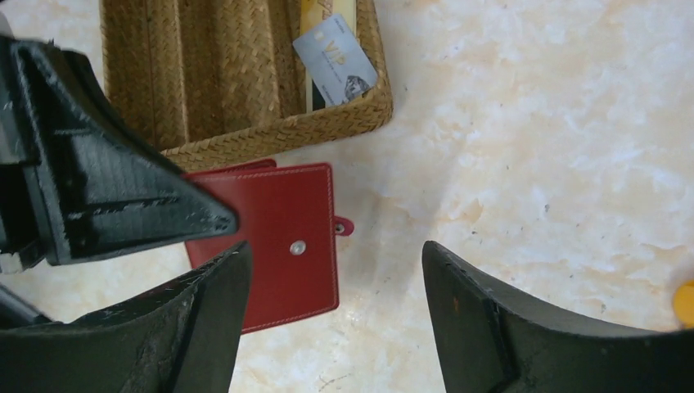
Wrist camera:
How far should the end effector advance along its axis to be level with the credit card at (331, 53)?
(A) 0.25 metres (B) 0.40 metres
(A)
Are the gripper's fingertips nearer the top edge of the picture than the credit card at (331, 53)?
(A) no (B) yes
(A)
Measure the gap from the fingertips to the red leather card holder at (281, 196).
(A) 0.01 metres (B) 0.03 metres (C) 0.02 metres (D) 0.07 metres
(D)
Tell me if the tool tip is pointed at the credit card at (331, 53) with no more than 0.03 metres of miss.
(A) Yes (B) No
(B)
